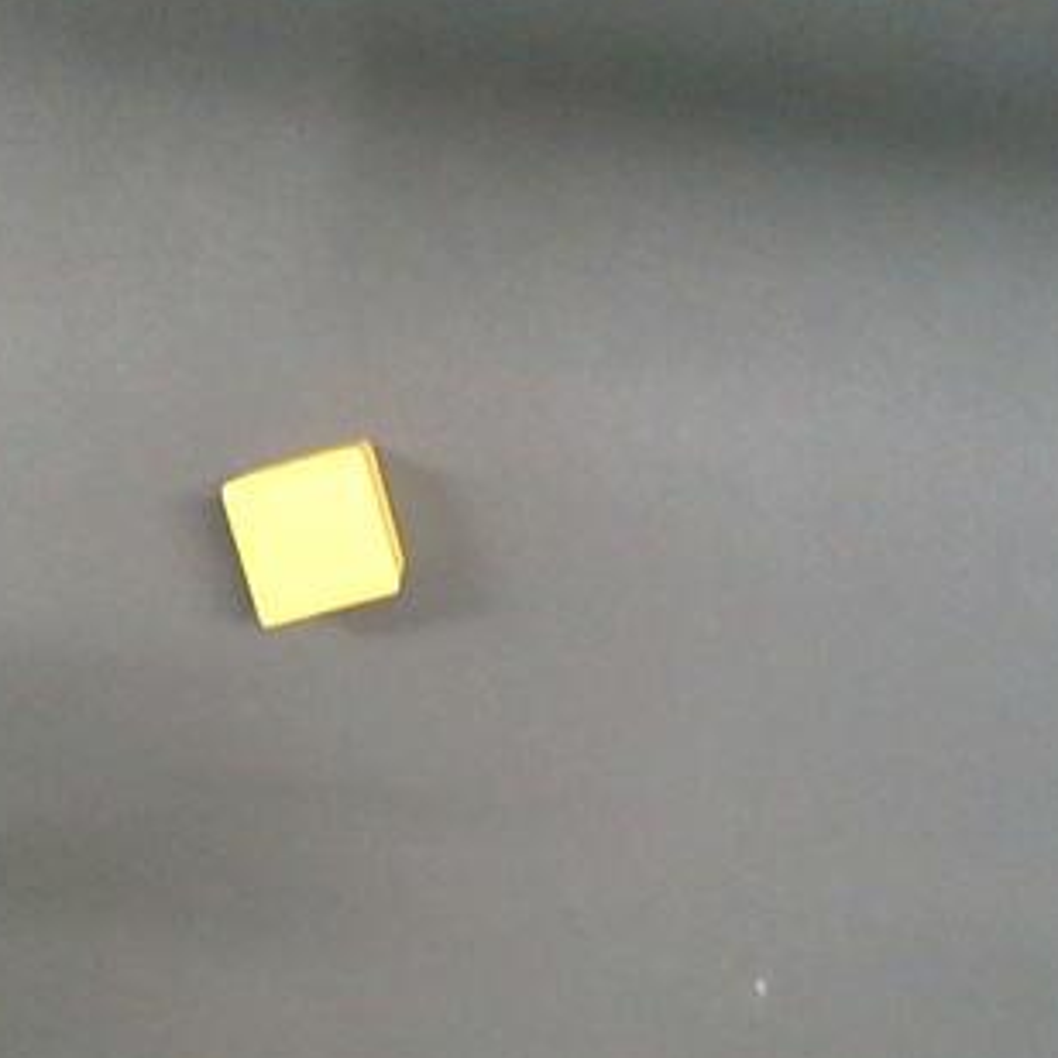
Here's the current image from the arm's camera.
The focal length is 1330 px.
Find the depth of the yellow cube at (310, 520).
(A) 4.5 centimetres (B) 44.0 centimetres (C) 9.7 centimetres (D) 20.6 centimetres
B
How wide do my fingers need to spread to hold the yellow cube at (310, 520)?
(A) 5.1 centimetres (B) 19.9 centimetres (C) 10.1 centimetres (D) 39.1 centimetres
A
